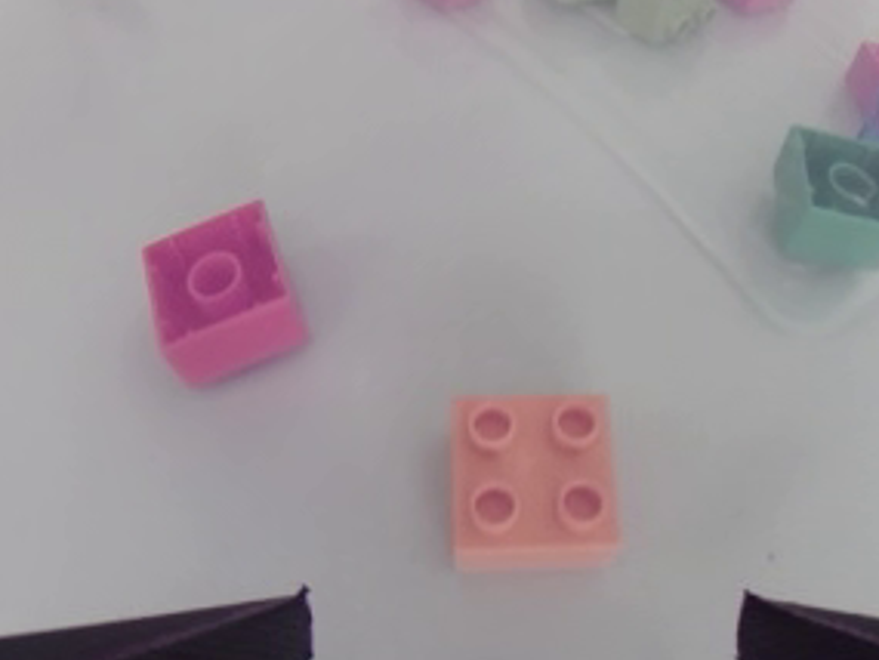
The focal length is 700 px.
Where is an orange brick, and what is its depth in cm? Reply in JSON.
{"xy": [535, 476], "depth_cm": 13.1}
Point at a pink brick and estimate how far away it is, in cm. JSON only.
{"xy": [226, 294], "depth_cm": 14.0}
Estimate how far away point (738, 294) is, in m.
0.175
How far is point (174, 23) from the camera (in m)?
0.210
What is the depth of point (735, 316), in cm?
17.2
